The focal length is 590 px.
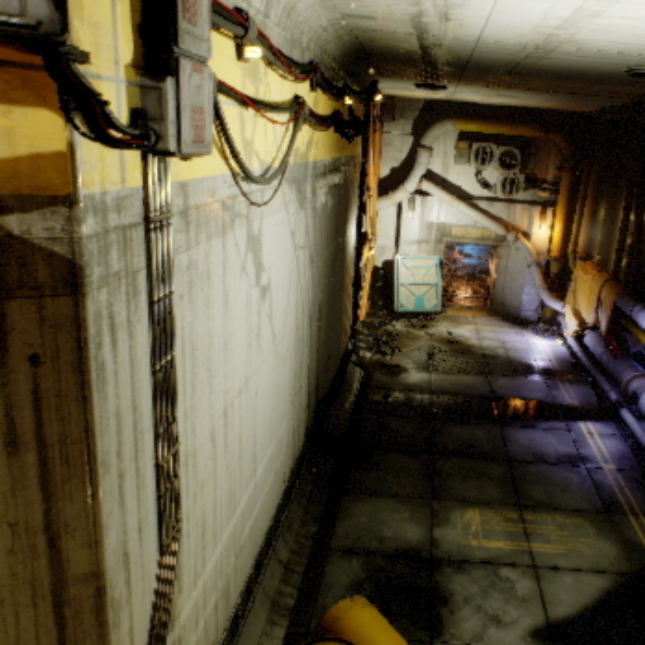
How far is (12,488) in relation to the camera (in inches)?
130

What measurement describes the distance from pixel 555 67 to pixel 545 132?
367 inches

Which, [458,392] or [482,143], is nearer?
[458,392]

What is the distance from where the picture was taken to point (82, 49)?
294 cm

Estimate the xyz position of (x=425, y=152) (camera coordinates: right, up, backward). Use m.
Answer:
(3.44, 5.56, -19.03)

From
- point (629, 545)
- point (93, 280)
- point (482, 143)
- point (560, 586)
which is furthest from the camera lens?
point (482, 143)

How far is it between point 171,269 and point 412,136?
1711 centimetres

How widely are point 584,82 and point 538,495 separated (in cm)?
790

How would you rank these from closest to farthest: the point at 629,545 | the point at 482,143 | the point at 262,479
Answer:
1. the point at 262,479
2. the point at 629,545
3. the point at 482,143

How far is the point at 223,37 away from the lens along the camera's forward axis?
4656 mm

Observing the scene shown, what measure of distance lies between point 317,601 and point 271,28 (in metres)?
6.73

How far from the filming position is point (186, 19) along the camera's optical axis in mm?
3515

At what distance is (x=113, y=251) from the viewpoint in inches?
134

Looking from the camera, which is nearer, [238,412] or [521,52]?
[238,412]

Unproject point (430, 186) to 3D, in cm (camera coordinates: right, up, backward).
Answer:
(369, 455, -1936)

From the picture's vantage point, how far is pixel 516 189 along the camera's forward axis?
19.0 m

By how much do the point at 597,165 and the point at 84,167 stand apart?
1840cm

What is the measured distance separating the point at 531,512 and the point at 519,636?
2.71m

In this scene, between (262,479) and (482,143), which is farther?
(482,143)

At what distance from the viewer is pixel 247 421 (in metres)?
6.32

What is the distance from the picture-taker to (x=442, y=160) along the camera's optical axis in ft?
64.4

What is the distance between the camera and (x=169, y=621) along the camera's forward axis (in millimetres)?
4597

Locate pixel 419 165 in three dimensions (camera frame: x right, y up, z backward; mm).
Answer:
(3280, 5161, -19157)
